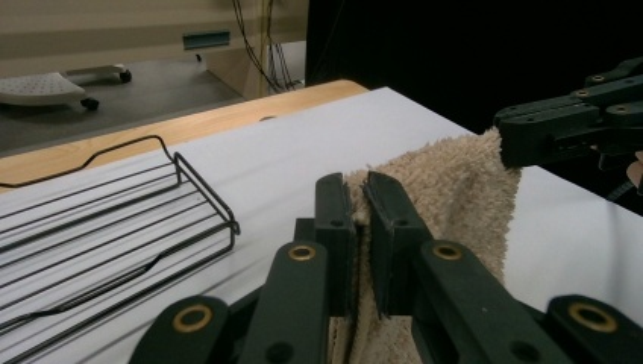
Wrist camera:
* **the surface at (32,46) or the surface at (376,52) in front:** The surface at (32,46)
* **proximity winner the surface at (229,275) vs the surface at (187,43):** The surface at (229,275)
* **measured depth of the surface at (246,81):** 1765 millimetres
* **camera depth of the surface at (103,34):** 1165 millimetres
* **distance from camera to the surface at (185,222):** 318 millimetres
